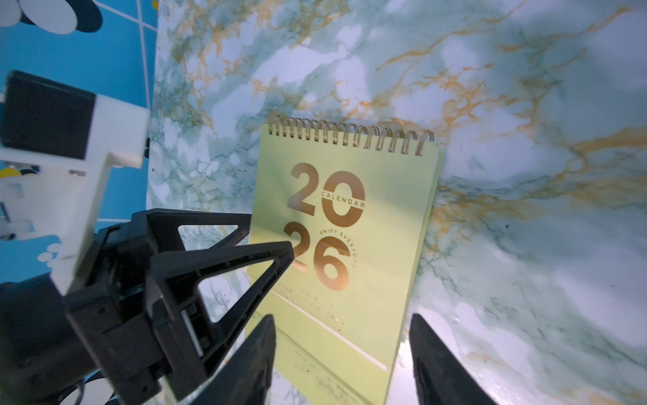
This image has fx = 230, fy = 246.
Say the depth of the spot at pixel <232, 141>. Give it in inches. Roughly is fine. around 10 inches
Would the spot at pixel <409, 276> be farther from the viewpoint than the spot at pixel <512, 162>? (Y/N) Y
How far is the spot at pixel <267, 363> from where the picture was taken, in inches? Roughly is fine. around 3 inches
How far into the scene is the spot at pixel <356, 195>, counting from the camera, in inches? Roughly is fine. around 7 inches
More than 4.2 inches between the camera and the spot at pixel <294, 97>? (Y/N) Y
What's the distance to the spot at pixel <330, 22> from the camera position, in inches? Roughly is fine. around 7 inches
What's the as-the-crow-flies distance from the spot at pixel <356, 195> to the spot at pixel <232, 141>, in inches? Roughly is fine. around 6 inches
